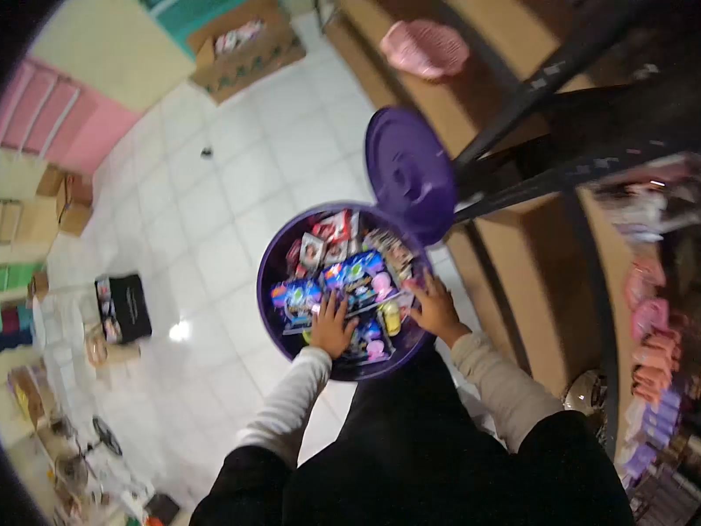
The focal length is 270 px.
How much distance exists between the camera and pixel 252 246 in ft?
4.025

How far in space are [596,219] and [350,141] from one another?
1052 millimetres

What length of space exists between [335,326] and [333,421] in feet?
2.520

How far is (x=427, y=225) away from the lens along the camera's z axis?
2.780ft

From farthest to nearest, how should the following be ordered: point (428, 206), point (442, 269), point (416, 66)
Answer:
1. point (442, 269)
2. point (428, 206)
3. point (416, 66)

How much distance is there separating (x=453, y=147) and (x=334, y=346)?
0.570 meters

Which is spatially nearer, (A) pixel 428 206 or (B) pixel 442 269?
(A) pixel 428 206

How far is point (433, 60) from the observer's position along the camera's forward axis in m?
0.641

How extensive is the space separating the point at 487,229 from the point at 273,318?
0.662 metres

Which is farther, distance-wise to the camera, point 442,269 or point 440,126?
point 442,269

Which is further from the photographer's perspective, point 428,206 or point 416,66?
point 428,206

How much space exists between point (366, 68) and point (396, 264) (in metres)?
0.973

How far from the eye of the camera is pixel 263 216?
4.008ft

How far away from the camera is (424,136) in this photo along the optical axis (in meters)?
0.711

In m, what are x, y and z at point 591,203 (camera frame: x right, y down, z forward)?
(0.325, -0.087, 0.251)

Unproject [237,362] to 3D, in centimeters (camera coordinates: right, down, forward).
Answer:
(-55.0, 46.9, 115.1)

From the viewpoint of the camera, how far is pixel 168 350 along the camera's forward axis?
1.207 metres

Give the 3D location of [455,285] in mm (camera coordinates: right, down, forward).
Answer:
(446, 95, 1081)

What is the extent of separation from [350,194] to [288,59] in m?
0.781

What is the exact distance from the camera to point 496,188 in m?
1.096

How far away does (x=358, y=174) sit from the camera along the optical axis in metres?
1.138

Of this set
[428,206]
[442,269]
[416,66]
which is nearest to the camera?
[416,66]

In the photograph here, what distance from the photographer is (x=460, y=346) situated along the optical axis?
414 millimetres
